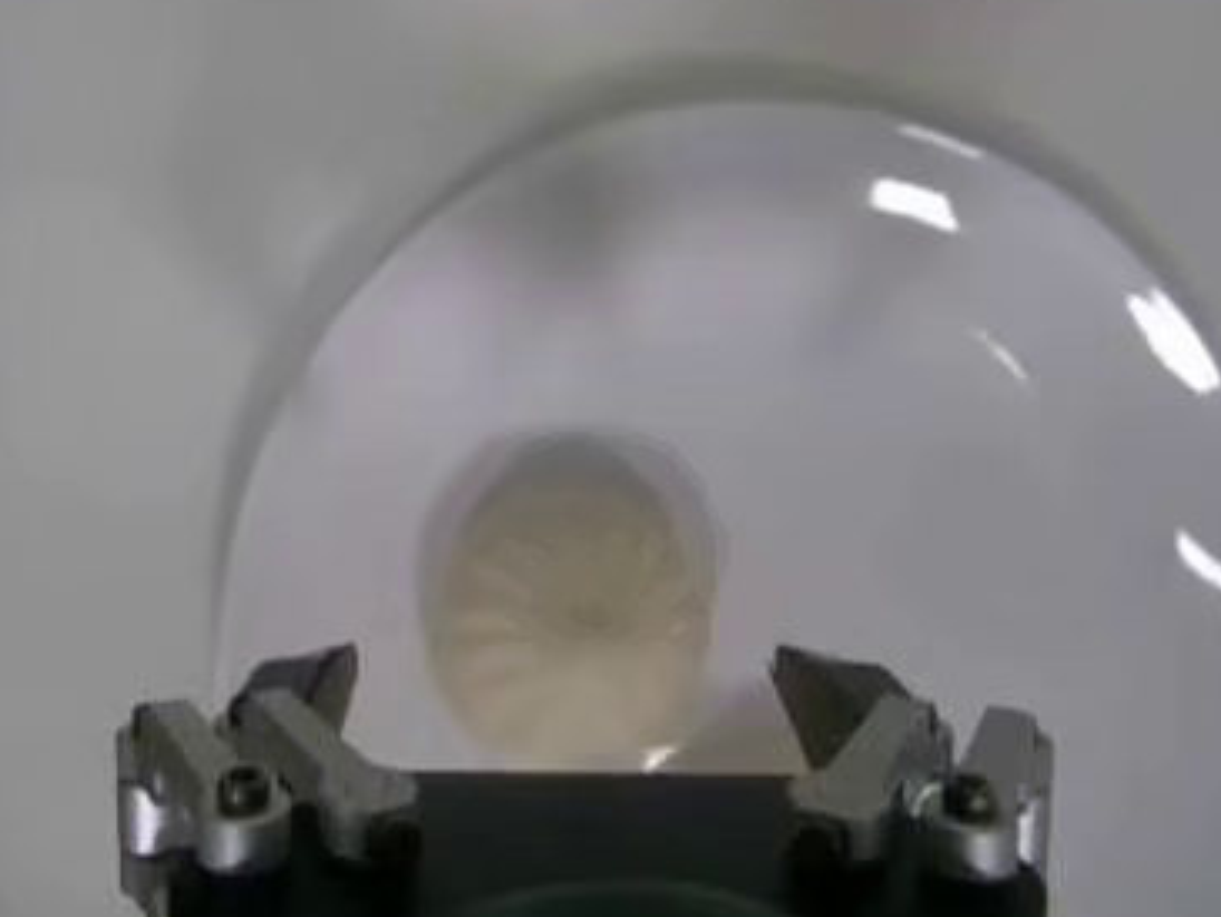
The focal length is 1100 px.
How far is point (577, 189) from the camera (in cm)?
30.7
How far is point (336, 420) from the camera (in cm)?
31.3
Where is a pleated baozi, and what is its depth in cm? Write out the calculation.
Position in the image: (573, 597)
Opposite edges: (426, 622), (710, 610)
Apparent size = sqrt((710 - 426)**2 + (622 - 610)**2) = 284 px
Physical size ~ 8.4 cm
Depth = focal length * physical size / apparent size = 1100 * 8.4 / 284 = 32.5 cm
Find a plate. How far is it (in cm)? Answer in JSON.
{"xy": [1042, 430], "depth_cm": 32.6}
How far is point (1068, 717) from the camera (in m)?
0.325
